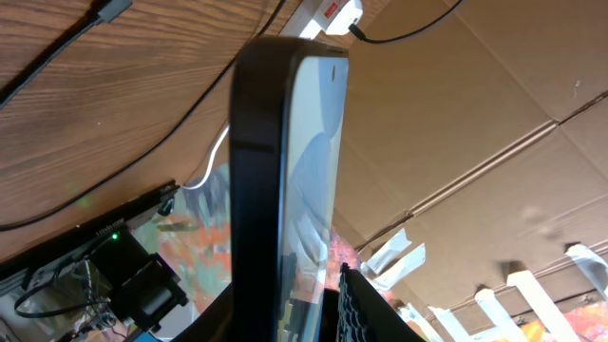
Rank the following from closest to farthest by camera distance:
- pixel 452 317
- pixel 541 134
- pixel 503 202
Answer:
pixel 541 134 < pixel 503 202 < pixel 452 317

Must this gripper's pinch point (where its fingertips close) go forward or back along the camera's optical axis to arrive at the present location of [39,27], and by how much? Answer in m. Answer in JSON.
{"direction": "forward", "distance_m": 0.075}

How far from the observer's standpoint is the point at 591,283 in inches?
28.60

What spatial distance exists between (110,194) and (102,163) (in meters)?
0.095

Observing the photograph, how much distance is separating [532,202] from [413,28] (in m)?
0.492

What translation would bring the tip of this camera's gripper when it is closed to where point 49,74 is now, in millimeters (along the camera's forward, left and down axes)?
(104, 166, -97)

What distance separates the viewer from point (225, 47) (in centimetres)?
33.2

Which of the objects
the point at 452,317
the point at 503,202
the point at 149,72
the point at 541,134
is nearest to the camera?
the point at 149,72

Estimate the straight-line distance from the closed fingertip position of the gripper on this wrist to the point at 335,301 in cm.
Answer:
14.0

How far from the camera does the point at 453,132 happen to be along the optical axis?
0.731 metres

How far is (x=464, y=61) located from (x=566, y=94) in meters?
0.210

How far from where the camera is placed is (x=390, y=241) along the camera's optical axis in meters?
0.897

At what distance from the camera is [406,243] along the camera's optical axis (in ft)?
2.890

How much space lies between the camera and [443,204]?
0.801 m

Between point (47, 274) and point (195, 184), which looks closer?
point (47, 274)

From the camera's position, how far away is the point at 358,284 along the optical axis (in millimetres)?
80

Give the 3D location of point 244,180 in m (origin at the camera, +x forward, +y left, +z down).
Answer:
(0.052, 0.010, 0.001)

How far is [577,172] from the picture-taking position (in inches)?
26.12

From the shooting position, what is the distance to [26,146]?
234 mm

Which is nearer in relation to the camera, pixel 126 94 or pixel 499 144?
pixel 126 94

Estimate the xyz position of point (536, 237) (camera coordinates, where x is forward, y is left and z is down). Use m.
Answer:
(0.740, -0.560, 0.161)

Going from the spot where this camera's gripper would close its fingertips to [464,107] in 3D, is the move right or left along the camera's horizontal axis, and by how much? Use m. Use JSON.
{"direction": "right", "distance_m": 0.365}

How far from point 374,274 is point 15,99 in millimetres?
935

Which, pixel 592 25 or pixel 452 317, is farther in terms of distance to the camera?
pixel 452 317

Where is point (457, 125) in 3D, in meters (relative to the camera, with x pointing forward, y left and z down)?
(0.723, -0.358, -0.107)

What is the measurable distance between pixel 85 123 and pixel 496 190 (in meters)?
0.810

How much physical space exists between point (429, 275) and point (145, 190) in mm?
779
